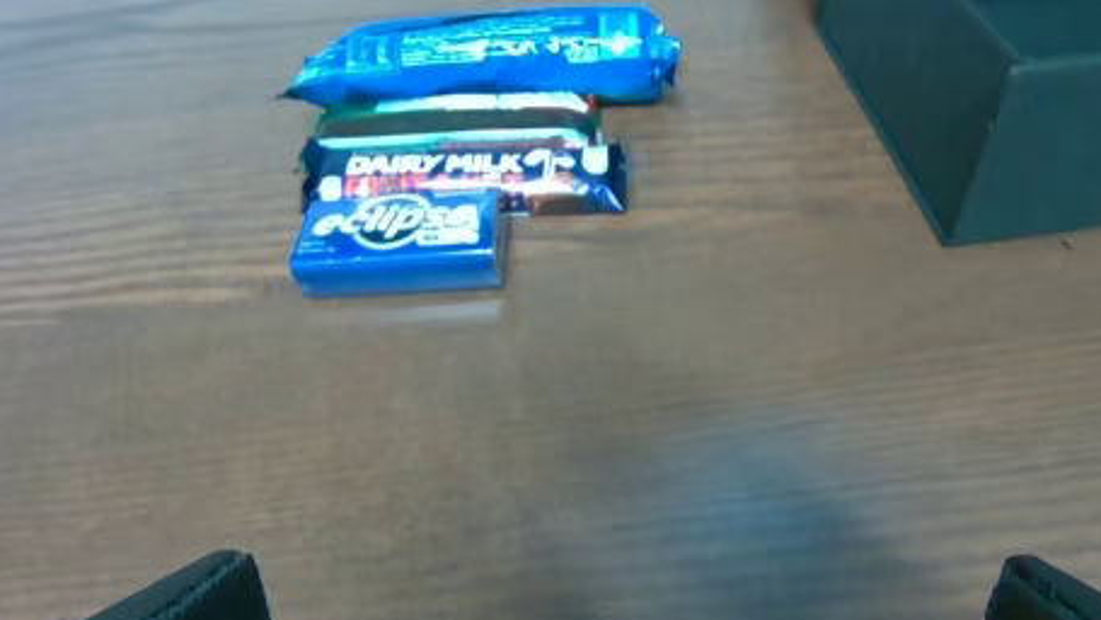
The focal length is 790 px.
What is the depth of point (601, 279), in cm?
30.8
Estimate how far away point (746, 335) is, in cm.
28.5
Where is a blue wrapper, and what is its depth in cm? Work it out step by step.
Position in the image: (400, 243)
Edges: (292, 249), (505, 238)
Size in the image = sqrt((505 - 292)^2 + (249 - 238)^2) = 213 px
Real size: about 8.1 cm
Distance = focal length * real size / size in the image = 790 * 8.1 / 213 = 30.0 cm
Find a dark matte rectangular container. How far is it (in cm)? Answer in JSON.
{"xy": [1082, 1], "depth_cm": 41.5}
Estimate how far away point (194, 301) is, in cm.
31.1
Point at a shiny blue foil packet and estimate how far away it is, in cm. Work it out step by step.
Position in the image: (589, 49)
Edges: (315, 56), (678, 53)
Size in the image = sqrt((678 - 315)^2 + (56 - 53)^2) = 363 px
Real size: about 16.8 cm
Distance = focal length * real size / size in the image = 790 * 16.8 / 363 = 36.6 cm
